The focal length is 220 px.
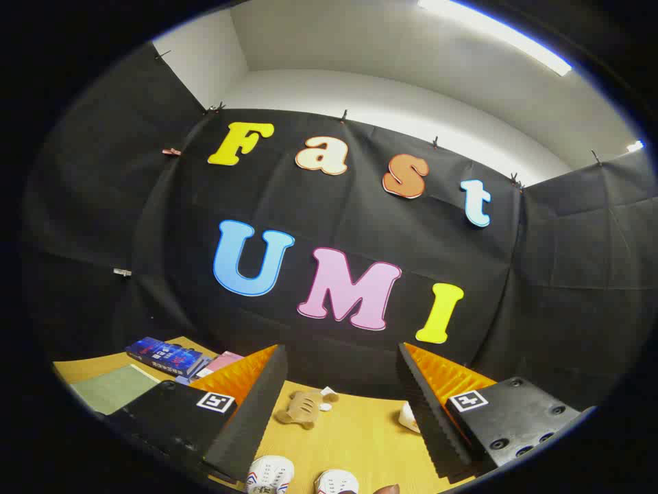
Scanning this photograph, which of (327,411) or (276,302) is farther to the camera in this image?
(276,302)

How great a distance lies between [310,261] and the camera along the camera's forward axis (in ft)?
2.838

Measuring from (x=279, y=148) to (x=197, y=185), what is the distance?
483 millimetres

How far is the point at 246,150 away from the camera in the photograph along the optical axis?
1.033 metres

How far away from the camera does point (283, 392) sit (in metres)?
0.621

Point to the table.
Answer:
(354, 432)

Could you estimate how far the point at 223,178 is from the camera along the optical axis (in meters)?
1.000

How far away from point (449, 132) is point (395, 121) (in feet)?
1.124

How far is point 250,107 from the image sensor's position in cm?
121.1

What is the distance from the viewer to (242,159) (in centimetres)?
102.0

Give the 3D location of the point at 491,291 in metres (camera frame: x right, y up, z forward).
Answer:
(0.720, -0.221, 0.797)

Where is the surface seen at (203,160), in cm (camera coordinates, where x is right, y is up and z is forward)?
(-72.1, 56.2, 104.6)

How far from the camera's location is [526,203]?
83.6 cm

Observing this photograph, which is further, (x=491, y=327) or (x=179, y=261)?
(x=179, y=261)

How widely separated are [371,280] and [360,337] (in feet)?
0.852

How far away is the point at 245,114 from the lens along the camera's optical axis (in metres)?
1.110

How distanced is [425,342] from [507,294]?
18.69 inches

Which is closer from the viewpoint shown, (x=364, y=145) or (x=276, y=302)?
(x=276, y=302)
